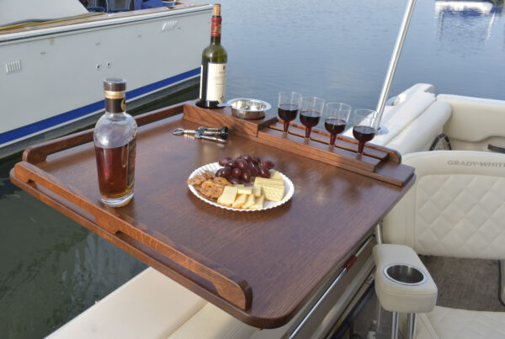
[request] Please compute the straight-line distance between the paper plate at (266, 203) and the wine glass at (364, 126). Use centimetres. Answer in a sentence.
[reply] The wine glass at (364, 126) lies at a distance from the paper plate at (266, 203) of about 36.0cm.
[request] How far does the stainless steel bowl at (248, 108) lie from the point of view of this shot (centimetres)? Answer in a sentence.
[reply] In camera coordinates, the stainless steel bowl at (248, 108) has a depth of 185.4cm.
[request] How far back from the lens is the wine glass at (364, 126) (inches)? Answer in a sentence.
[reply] The wine glass at (364, 126) lies at roughly 63.0in from the camera.
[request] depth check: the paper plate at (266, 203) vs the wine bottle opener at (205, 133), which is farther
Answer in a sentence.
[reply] Of the paper plate at (266, 203) and the wine bottle opener at (205, 133), the more distant from the viewpoint is the wine bottle opener.
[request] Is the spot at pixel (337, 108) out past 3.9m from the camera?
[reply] no
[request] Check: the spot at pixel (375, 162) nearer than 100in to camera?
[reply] yes
